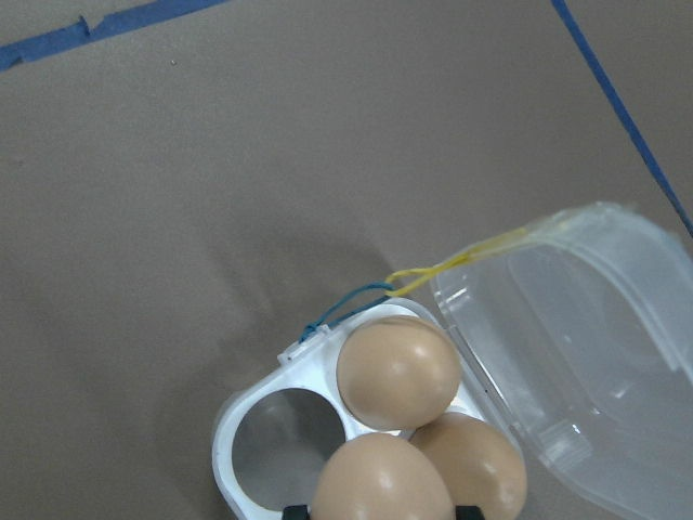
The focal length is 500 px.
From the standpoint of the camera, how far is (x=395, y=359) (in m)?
0.177

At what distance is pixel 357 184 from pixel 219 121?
0.070m

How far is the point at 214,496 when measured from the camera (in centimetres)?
19.7

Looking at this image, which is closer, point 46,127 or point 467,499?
point 467,499

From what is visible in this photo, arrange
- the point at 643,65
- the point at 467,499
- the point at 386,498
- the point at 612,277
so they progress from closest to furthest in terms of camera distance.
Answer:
the point at 612,277
the point at 386,498
the point at 467,499
the point at 643,65

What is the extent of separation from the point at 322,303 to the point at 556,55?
217 millimetres

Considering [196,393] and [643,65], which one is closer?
[196,393]

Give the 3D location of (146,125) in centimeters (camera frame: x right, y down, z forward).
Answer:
(-8.5, -5.9, 21.5)

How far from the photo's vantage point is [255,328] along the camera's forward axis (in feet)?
0.703

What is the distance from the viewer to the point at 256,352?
0.212 metres

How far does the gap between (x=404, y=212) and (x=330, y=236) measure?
4.2 cm

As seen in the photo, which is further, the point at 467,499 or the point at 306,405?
the point at 306,405

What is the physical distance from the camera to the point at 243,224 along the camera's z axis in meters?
0.221

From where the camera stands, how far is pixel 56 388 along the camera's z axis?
7.30 inches

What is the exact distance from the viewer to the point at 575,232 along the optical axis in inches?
4.68

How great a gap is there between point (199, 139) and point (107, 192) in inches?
1.76

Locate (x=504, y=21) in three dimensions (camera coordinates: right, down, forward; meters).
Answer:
(0.093, -0.143, 0.298)

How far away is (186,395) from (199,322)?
0.029 metres

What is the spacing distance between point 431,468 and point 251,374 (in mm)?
90

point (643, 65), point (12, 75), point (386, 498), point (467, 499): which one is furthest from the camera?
point (643, 65)

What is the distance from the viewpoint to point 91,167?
0.204m

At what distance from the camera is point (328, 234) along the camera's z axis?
0.234 metres

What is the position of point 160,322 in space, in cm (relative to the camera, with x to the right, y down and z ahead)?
(-7.5, 2.4, 20.2)
